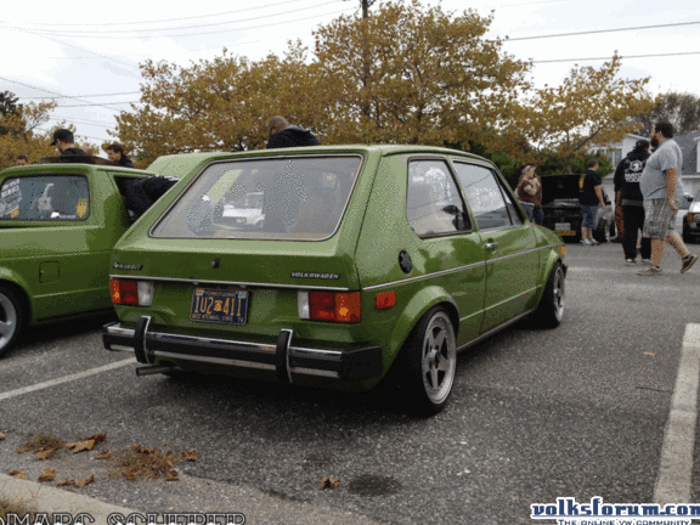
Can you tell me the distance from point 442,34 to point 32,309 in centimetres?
2175

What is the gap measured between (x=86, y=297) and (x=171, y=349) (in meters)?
2.54

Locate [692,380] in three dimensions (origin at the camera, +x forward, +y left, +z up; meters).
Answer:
(4.20, -2.29, -0.79)

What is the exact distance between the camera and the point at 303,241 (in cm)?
324

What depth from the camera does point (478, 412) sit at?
12.0ft

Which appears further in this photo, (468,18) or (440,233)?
(468,18)

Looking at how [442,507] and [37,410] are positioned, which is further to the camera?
[37,410]

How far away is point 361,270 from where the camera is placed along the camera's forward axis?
3.05 meters

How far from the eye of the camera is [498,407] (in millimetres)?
3734

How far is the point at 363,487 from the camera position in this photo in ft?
9.08

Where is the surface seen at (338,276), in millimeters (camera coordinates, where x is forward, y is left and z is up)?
(3015, 56, -67)

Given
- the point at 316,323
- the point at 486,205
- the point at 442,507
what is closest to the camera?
the point at 442,507

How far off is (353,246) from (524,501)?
1.38 metres

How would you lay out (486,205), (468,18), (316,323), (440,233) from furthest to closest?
(468,18), (486,205), (440,233), (316,323)

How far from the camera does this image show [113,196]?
5.85 meters

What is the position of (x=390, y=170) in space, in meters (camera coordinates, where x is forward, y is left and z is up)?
(3.55, -0.23, 0.52)

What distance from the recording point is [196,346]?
10.8 feet

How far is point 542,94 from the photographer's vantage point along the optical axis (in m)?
28.8

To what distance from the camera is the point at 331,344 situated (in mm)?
3090

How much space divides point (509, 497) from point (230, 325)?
1599 millimetres

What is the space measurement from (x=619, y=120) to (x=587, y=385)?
27075 mm

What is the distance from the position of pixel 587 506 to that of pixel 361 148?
215 centimetres

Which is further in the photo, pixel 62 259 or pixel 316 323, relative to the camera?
pixel 62 259
